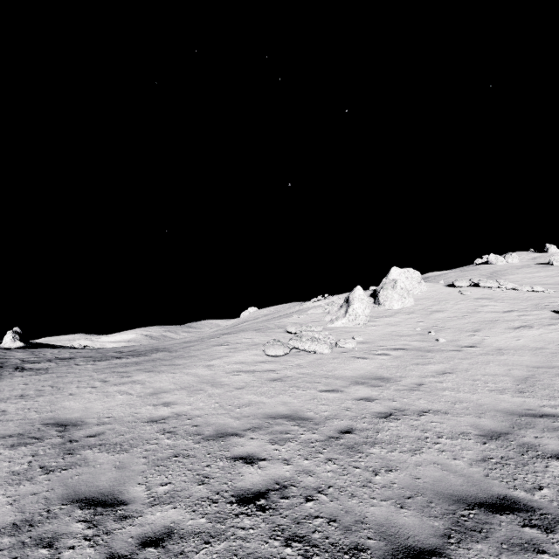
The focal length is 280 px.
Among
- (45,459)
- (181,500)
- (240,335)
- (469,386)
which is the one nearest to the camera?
(181,500)

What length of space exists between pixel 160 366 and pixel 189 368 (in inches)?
75.6

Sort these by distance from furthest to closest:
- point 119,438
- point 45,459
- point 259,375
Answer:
point 259,375 → point 119,438 → point 45,459

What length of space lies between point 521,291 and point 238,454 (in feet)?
79.3

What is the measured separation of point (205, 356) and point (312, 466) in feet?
32.8

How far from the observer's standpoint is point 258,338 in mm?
16688

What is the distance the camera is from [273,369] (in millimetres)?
11328

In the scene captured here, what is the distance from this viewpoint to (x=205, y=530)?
3.67 m

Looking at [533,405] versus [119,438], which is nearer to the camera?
[119,438]

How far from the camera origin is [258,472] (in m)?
4.89

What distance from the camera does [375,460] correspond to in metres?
5.16

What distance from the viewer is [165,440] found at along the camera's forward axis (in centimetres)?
614

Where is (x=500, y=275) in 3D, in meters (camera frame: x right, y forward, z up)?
(34.21, 43.19, 0.61)

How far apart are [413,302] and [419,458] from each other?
1682 centimetres

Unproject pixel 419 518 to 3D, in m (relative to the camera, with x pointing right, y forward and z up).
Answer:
(1.88, 3.76, -3.21)

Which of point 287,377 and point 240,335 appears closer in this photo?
point 287,377

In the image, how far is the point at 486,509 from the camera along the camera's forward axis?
3875 millimetres

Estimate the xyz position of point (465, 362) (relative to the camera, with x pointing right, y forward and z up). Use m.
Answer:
(7.05, 10.57, -3.15)

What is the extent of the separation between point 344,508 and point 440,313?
16826mm

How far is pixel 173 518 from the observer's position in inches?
153

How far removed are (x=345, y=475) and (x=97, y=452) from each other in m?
5.00

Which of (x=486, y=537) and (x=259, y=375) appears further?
(x=259, y=375)

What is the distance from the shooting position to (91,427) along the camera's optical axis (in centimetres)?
706
